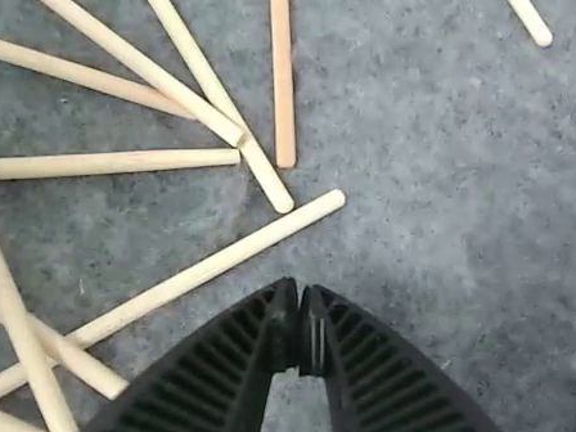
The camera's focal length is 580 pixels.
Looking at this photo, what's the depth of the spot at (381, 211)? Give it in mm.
204
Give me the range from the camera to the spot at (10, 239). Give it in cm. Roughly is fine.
18
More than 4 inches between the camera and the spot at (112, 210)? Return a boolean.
True
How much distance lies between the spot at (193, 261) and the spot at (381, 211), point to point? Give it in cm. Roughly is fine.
7
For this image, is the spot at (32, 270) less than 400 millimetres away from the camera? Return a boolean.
True
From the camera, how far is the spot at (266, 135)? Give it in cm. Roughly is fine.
21
